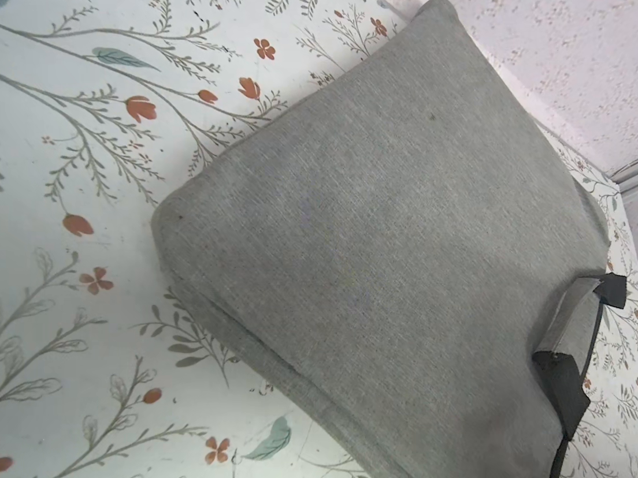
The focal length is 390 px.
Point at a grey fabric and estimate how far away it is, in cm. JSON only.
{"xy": [377, 246], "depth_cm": 23.1}
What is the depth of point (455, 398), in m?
0.233
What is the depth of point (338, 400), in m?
0.193
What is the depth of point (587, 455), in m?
0.336
